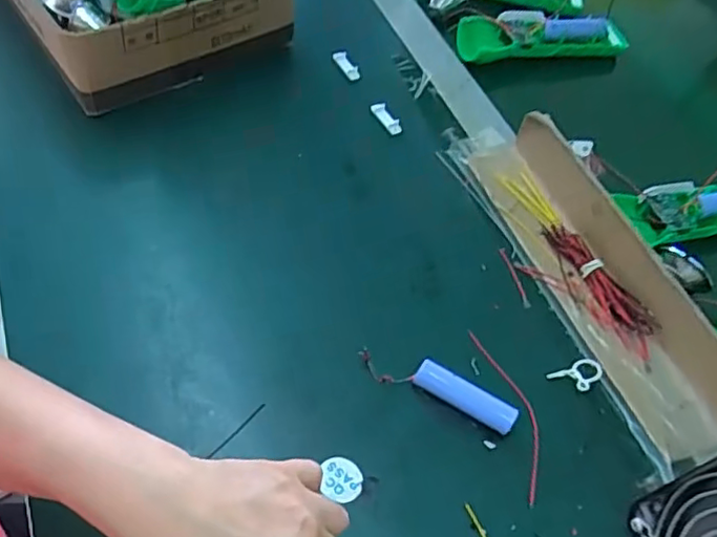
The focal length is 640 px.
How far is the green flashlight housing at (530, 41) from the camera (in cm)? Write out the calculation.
Endpoints: (454, 41), (621, 34)
Actual size ~ 16.3 cm
Size in pixels = sqrt((621 - 454)**2 + (41 - 34)**2) = 167 px
Distance from the camera = focal length * actual size / size in pixels = 640 * 16.3 / 167 = 62.5 cm
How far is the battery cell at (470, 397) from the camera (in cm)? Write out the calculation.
Endpoints: (417, 369), (514, 425)
Actual size ~ 7.2 cm
Size in pixels = sqrt((514 - 417)**2 + (425 - 369)**2) = 112 px
Distance from the camera = focal length * actual size / size in pixels = 640 * 7.2 / 112 = 41.1 cm
